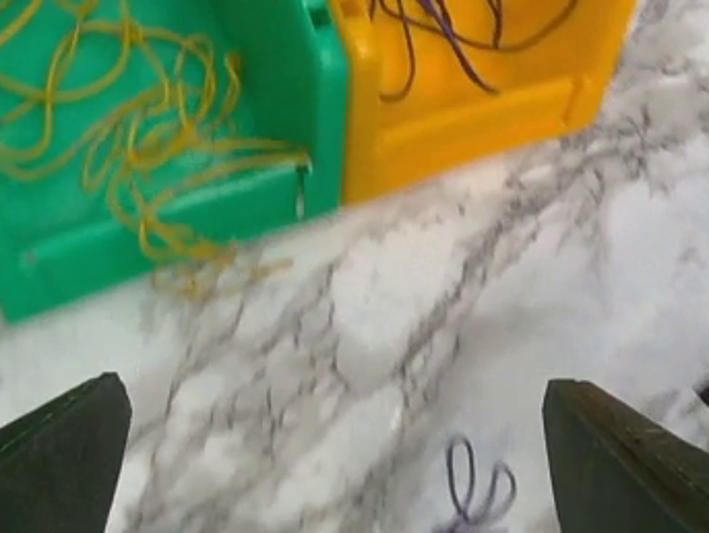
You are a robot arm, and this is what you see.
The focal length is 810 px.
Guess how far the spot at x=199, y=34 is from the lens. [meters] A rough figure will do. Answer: 0.31 meters
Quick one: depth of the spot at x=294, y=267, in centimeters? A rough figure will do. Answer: 32 centimeters
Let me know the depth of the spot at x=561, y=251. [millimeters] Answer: 366 millimeters
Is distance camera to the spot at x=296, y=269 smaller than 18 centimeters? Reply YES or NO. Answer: NO
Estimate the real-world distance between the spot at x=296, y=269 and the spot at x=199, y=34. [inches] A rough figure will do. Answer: 4 inches
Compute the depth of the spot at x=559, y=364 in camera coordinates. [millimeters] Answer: 361 millimeters
